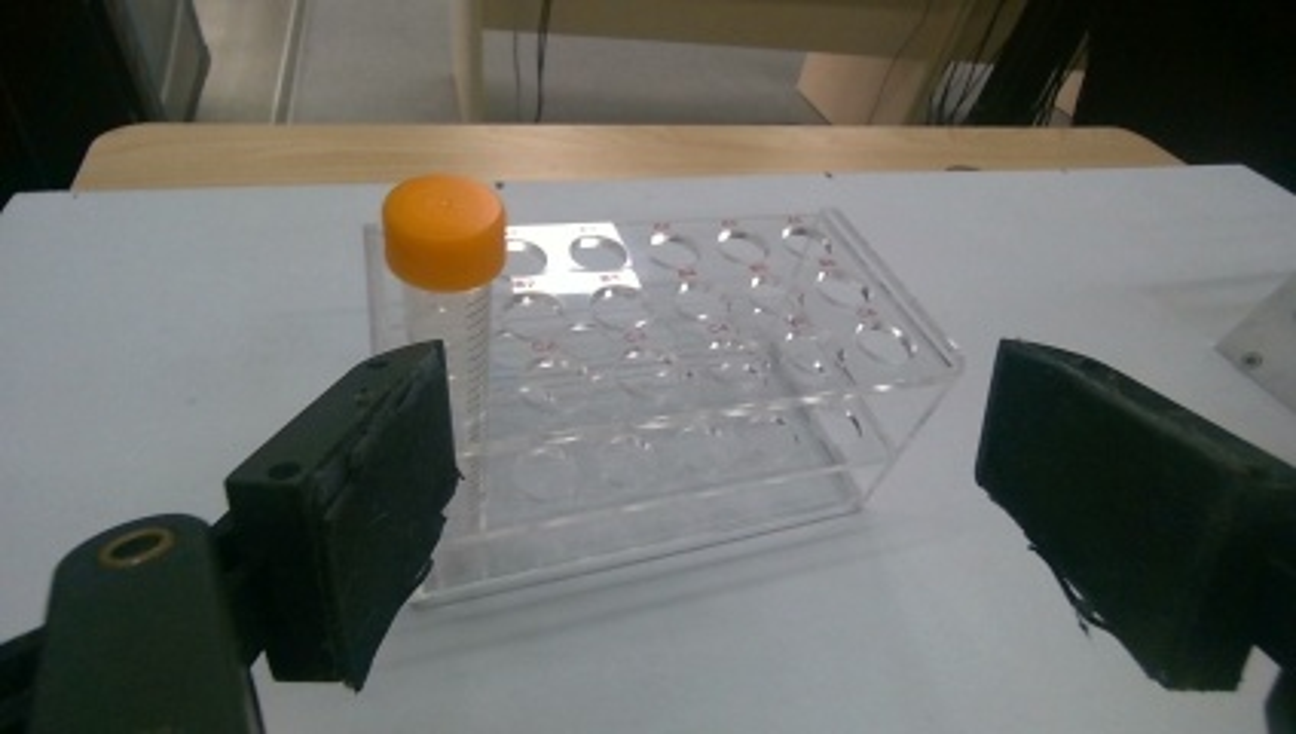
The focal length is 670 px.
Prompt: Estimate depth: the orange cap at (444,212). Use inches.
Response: The orange cap at (444,212) sits about 4.4in away.

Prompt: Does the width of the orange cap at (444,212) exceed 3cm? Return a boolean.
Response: false

